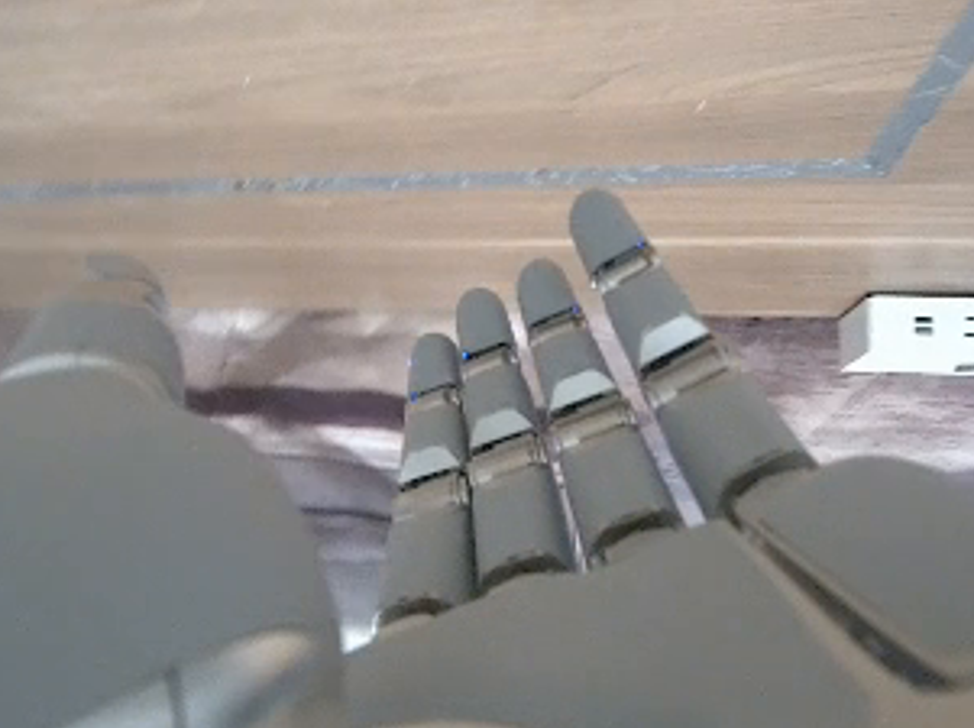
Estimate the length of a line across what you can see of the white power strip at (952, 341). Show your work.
Actual span ≈ 5.6 cm
Opposite edges: (952, 372), (954, 295)
Span in the image = √((954 - 952)² + (372 - 295)²) = 77 px
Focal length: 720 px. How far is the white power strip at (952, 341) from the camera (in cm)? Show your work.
Distance = focal length · actual span / span in the image = 720 · 5.6 / 77 = 52.4 cm
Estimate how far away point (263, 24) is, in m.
0.31
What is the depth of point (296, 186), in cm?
46.2
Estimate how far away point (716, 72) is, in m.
0.32
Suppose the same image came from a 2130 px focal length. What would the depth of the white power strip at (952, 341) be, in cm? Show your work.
Distance = focal length · actual span / span in the image = 2130 · 5.6 / 77 = 154.9 cm
